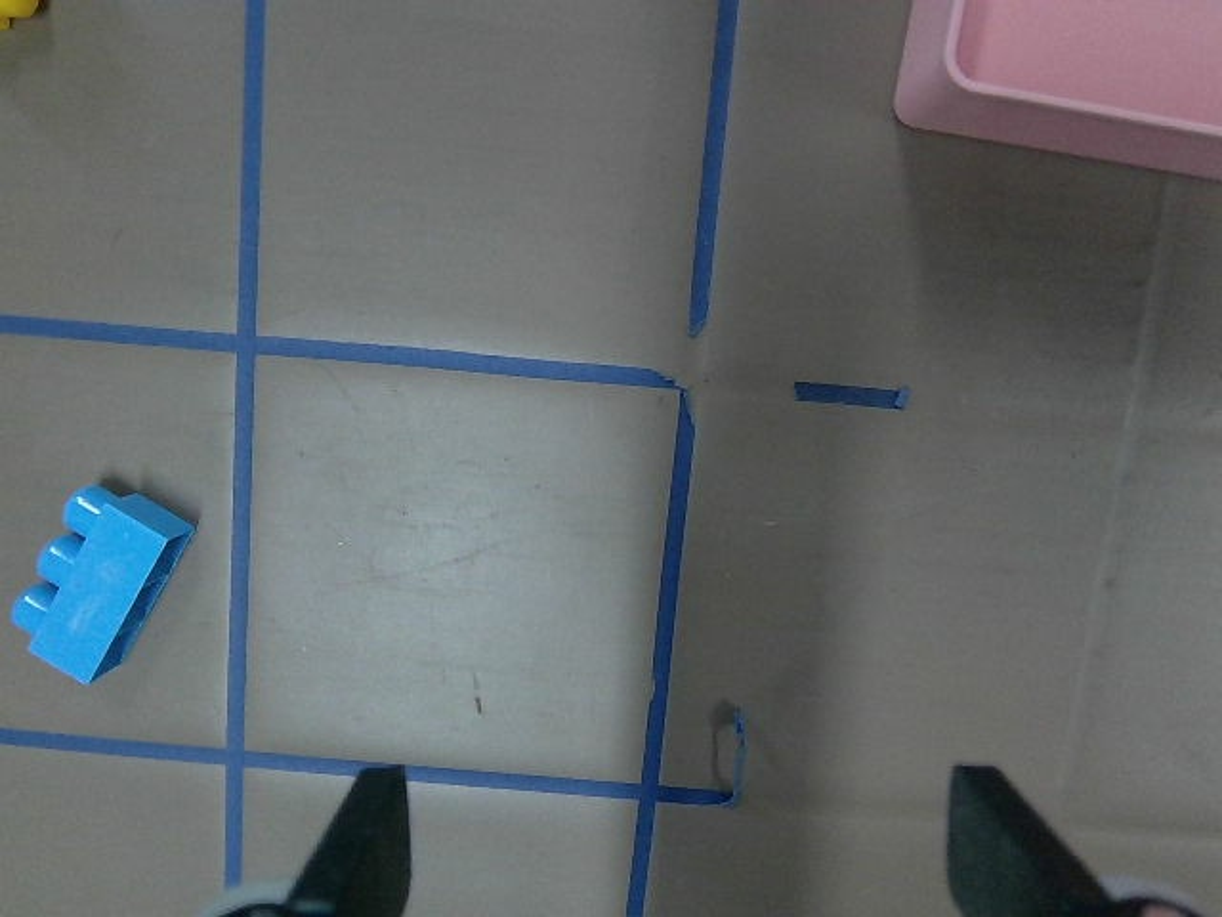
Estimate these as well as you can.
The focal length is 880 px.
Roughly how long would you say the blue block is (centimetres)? 10.4 cm
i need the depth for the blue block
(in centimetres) 46.8 cm
